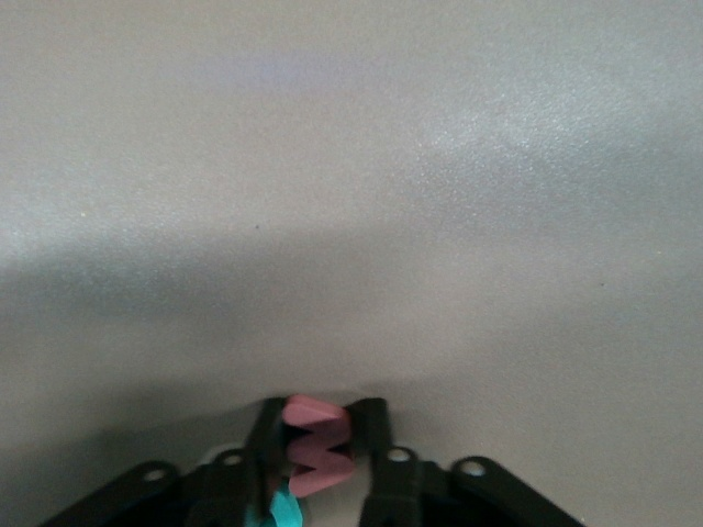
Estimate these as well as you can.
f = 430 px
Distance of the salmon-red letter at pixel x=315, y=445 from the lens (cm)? That's 14.8 cm.
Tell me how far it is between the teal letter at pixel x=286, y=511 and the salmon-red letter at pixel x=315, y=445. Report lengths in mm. The distance is about 28 mm.
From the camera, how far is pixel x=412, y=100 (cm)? Roughly 14.1 cm from the viewpoint.
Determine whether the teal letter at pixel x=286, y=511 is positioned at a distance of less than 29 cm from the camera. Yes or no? Yes.
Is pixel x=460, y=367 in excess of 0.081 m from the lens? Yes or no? Yes.
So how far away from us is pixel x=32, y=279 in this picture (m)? 0.150 m or so.
